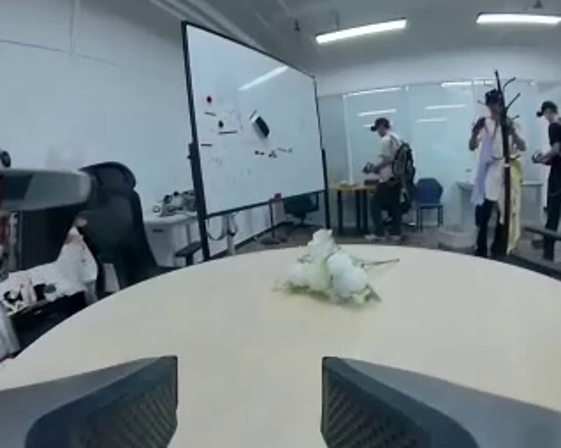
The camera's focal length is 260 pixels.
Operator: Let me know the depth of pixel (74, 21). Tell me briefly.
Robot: 144cm from the camera.
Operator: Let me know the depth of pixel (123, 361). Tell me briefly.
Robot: 30cm from the camera.
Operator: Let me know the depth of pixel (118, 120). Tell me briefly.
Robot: 190cm from the camera.
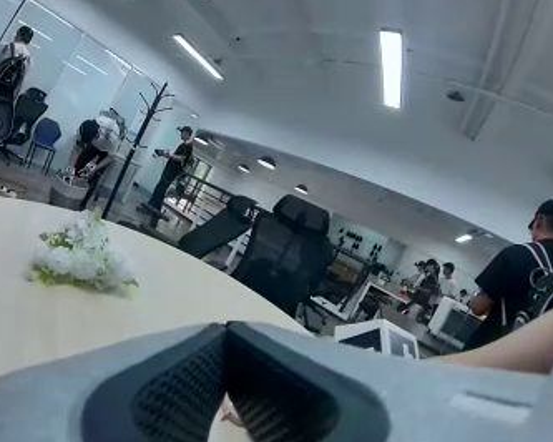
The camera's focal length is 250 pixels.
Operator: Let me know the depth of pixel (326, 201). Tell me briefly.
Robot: 506cm from the camera.
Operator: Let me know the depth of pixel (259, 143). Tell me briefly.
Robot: 489cm from the camera.
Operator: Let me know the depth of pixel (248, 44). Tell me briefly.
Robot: 410cm from the camera.
